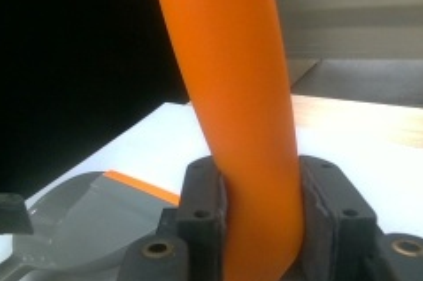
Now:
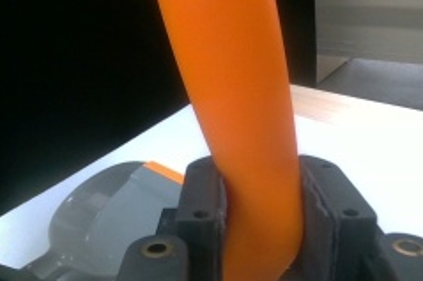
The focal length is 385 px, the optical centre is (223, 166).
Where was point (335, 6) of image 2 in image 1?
[296, 12]
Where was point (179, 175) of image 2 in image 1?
[134, 179]
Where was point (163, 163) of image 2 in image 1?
[124, 172]
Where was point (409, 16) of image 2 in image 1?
[365, 15]
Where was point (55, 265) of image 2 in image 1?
[16, 267]
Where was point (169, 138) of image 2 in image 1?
[127, 148]
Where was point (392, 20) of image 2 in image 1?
[350, 20]
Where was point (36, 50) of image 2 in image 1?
[2, 79]
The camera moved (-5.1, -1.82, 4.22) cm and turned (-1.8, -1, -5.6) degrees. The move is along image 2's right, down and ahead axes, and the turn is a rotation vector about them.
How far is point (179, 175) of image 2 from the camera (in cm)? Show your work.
Match in image 1: (134, 179)
Lens distortion: small
With the camera's turn undone = (134, 179) rotated by (1.8, 1, 5.6) degrees = (141, 159)
Disparity in x = 141 - 179 = -38 px
Pixels from centre = 141 - 223 = -82 px
Depth = (focal length * move right - pixels from centre * move ahead) / disparity = (385 * (-5.1) - (-82) * 4.22) / (-38) = (-1963.5 - (-346.04)) / (-38) = -1617.46 / (-38) = 42.6 cm
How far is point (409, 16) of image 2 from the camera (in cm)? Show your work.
Match in image 1: (365, 15)
Lens distortion: small
With the camera's turn undone = (365, 15) rotated by (1.8, 1, 5.6) degrees = (389, 15)
Disparity in x = 389 - 409 = -20 px
Pixels from centre = 389 - 223 = 166 px
Depth = (focal length * move right - pixels from centre * move ahead) / disparity = (385 * (-5.1) - 166 * 4.22) / (-20) = (-1963.5 - 700.52) / (-20) = -2664.02 / (-20) = 133.2 cm
